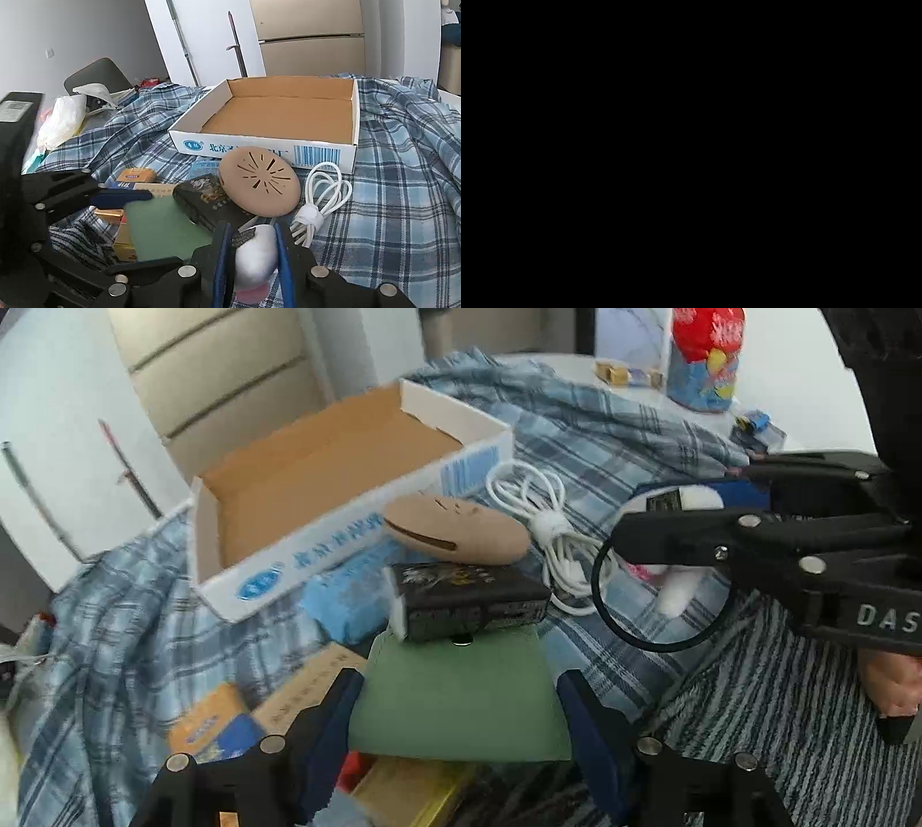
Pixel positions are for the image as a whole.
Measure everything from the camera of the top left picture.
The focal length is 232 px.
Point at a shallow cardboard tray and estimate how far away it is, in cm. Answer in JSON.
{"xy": [269, 146], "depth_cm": 23.9}
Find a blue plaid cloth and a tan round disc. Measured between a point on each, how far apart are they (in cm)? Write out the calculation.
Blue plaid cloth: pixel (419, 202), depth ≈ 18.2 cm
Tan round disc: pixel (259, 185), depth ≈ 20.3 cm
Difference across the image ≈ 16.0 cm
Depth difference = 20.3 - 18.2 = 2.1 cm
Total distance = √(difference across the image² + depth difference²) = √(16.0² + 2.1²) = 16.1 cm
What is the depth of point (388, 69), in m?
1.223
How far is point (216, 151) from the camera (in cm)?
29.1
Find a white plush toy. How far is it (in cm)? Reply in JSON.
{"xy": [255, 249], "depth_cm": 9.5}
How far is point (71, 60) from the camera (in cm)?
183.9
